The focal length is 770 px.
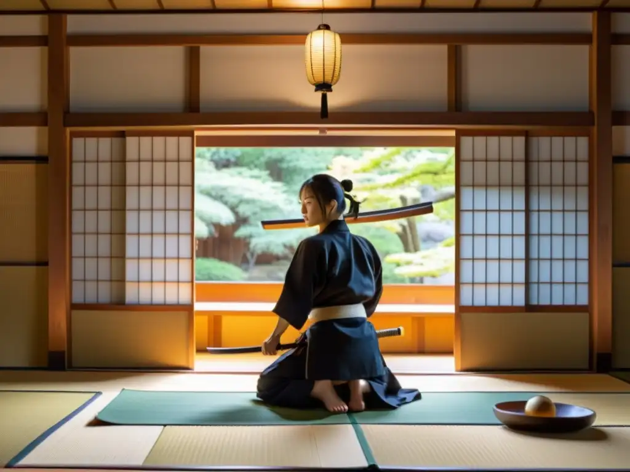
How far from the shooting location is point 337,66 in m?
4.93

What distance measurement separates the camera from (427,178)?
1045 cm

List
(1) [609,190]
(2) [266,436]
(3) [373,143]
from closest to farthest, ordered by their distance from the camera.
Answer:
1. (2) [266,436]
2. (1) [609,190]
3. (3) [373,143]

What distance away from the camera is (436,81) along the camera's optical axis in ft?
18.4

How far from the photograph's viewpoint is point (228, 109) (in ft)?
18.4

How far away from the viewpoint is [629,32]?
5586 millimetres

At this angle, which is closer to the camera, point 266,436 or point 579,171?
point 266,436

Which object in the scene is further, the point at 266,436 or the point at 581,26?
the point at 581,26

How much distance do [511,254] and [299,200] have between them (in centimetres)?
202

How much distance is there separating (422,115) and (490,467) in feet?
10.1

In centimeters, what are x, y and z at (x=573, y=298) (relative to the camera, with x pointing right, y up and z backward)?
(190, -46, -564)

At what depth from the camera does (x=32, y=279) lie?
18.5 feet

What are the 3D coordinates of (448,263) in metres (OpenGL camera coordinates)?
(1.82, -0.38, -10.48)

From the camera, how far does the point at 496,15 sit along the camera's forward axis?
18.3ft

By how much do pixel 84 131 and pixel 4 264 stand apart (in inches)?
44.8

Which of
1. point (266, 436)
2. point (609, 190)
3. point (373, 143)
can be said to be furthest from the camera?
point (373, 143)

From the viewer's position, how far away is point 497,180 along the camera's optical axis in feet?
18.6

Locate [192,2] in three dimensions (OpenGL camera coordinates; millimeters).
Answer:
(-875, 1669, -5473)

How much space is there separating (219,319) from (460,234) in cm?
231

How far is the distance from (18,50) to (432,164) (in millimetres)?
6119

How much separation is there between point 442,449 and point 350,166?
7.61 metres

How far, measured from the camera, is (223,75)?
562 centimetres

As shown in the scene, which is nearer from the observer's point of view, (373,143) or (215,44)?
(215,44)
